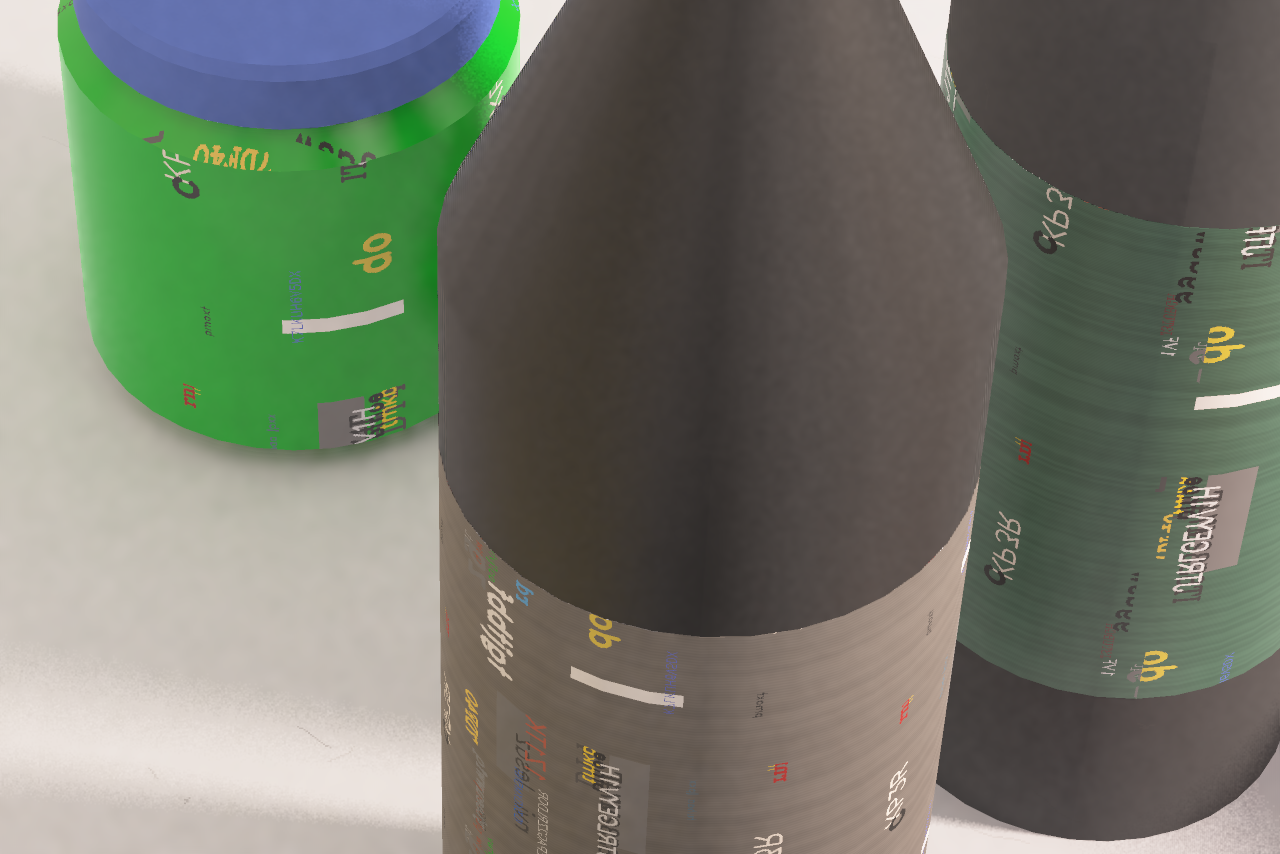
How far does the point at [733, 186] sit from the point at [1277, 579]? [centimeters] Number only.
20.0
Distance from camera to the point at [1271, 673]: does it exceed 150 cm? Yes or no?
No.
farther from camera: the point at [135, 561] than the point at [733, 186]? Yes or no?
Yes.
